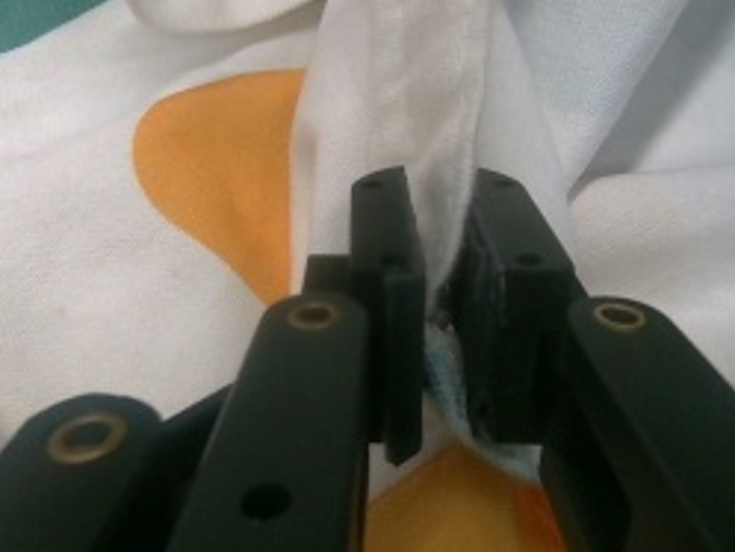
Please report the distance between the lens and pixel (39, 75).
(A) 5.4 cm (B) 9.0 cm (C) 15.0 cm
C

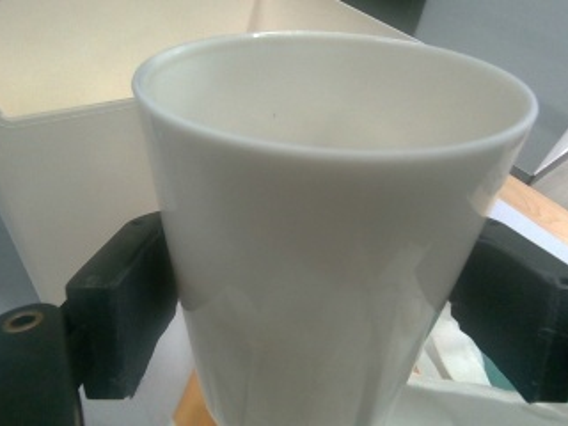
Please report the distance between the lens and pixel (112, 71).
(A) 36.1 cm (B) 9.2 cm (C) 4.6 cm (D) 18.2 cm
A

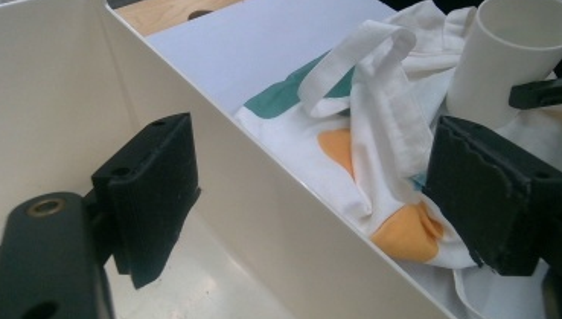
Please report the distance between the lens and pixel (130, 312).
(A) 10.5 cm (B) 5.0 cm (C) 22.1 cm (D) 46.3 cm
C

